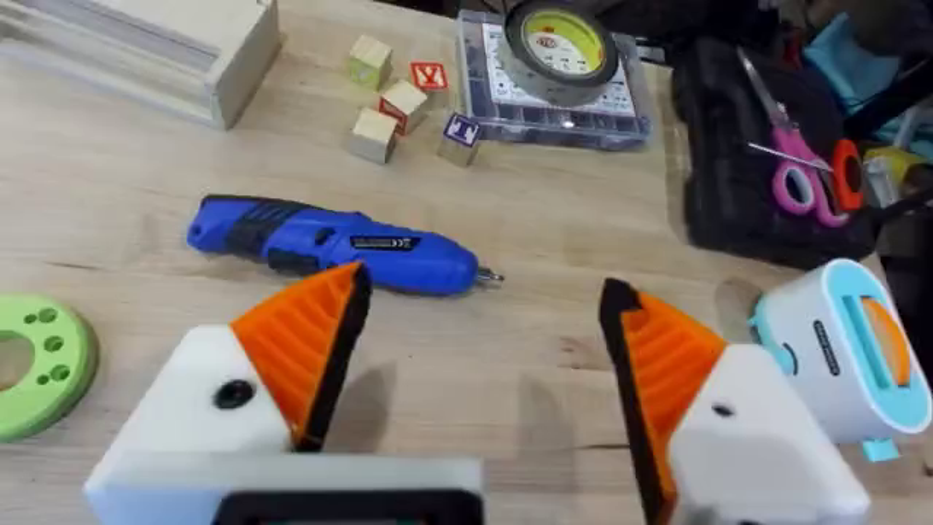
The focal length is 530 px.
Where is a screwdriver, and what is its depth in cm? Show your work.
Position in the image: (333, 248)
Edge pixels: (193, 220), (495, 272)
Apparent size = √((495 - 193)² + (272 - 220)²) = 306 px
Actual size ≈ 22.3 cm
Distance = focal length × actual size / apparent size = 530 × 22.3 / 306 = 38.6 cm
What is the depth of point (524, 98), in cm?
48.7
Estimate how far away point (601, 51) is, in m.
0.503
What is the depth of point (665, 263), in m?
0.494
